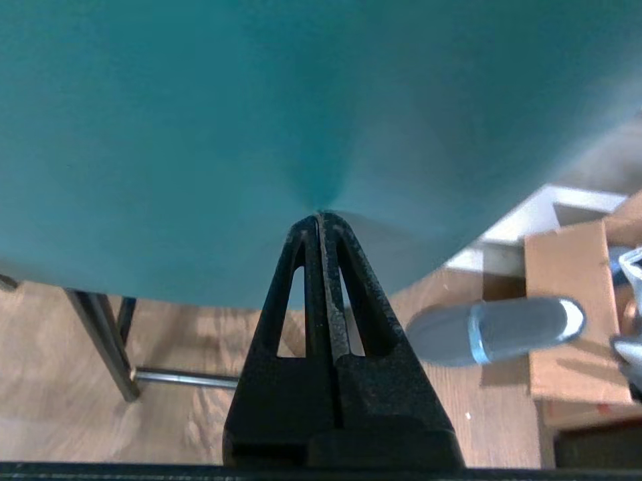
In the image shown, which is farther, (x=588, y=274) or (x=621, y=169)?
(x=621, y=169)

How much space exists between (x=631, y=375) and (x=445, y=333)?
268mm

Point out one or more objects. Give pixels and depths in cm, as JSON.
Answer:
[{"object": "cardboard box", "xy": [568, 268], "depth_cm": 76.2}]

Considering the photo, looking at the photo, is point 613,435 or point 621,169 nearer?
point 613,435

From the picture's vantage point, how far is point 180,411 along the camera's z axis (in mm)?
766

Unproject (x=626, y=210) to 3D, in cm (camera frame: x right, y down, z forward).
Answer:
(49.4, -4.8, 74.7)

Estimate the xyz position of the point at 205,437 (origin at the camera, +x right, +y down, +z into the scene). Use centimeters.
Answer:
(-20.5, 34.9, 75.0)

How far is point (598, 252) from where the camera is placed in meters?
0.74

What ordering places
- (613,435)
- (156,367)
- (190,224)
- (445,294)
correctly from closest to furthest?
1. (190,224)
2. (613,435)
3. (156,367)
4. (445,294)

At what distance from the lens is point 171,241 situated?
0.17 meters

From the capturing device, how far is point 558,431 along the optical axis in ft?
2.68

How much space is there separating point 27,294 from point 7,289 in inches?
1.61

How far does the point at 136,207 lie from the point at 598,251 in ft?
2.59

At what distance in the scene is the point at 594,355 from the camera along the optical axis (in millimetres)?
671

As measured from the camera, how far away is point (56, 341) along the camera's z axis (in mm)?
804

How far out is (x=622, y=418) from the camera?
669mm

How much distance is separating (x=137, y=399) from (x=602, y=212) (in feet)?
3.21

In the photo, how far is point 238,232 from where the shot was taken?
16.7cm
